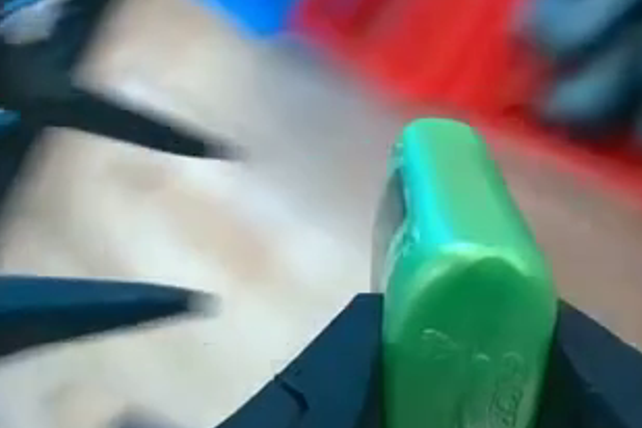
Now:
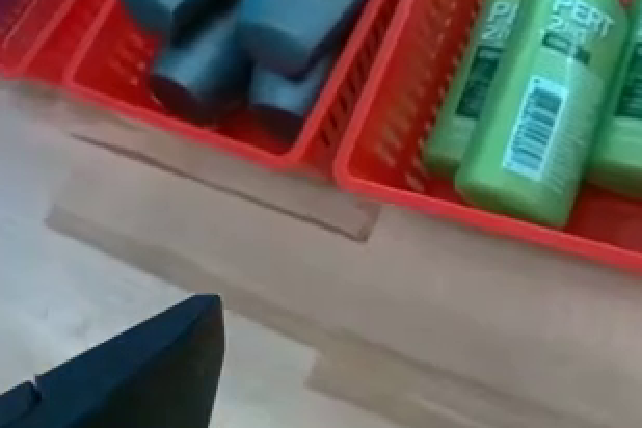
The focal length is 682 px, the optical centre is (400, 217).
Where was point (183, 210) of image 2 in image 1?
[557, 227]
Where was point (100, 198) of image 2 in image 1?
hidden
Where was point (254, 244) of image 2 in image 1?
[633, 269]
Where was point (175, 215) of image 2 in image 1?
[548, 230]
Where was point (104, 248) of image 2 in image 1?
hidden
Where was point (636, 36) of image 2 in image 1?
out of view
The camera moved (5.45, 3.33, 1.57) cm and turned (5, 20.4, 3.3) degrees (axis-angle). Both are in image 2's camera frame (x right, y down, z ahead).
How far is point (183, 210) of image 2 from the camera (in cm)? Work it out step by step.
Same point in image 1: (557, 227)
Lens distortion: small
With the camera's turn undone = (557, 227) rotated by (-5, -20.4, -3.3) degrees = (313, 285)
Shift in x = 313 - 183 = 130 px
Pixels from centre = 313 - 400 = -87 px
Depth = (focal length * move right - pixels from centre * move ahead) / shift = (682 * 5.45 - (-87) * 1.57) / 130 = (3716.9 - (-136.59)) / 130 = 3853.49 / 130 = 29.6 cm
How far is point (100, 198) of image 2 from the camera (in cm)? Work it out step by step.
Same point in image 1: hidden, so can't triangulate
Estimated depth: about 30.8 cm
